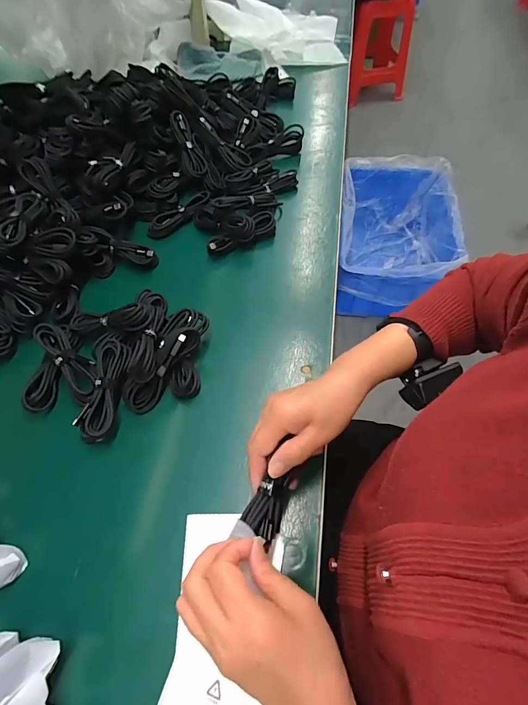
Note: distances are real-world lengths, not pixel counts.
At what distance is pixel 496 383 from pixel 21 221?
0.540 meters

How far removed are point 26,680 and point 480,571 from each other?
1.058ft

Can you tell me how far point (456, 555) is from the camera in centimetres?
19.4

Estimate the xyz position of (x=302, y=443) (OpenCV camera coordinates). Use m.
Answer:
(0.032, 0.077, 0.311)

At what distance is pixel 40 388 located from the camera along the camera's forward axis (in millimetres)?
417

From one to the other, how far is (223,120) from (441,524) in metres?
0.693

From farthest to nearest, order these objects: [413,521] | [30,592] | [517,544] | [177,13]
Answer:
[177,13]
[30,592]
[413,521]
[517,544]

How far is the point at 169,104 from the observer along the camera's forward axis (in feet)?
1.966

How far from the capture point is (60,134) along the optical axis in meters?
0.506

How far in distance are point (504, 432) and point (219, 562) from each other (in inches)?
7.93

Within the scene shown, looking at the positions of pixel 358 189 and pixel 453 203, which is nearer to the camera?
pixel 453 203

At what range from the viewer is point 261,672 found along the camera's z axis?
226mm

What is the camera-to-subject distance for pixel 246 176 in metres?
0.599

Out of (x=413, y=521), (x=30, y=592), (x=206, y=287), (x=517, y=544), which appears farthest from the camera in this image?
(x=206, y=287)

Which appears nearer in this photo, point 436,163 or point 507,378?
point 507,378

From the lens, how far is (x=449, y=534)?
0.663ft

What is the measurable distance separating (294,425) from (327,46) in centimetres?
99.3

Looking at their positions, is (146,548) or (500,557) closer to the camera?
(500,557)

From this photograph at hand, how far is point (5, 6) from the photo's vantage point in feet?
2.332

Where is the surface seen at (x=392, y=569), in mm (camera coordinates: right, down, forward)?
(80, 134, 227)

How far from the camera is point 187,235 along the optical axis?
574 millimetres

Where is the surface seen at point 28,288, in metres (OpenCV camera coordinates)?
(-0.302, -0.082, 0.471)

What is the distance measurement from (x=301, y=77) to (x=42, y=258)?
0.705 meters
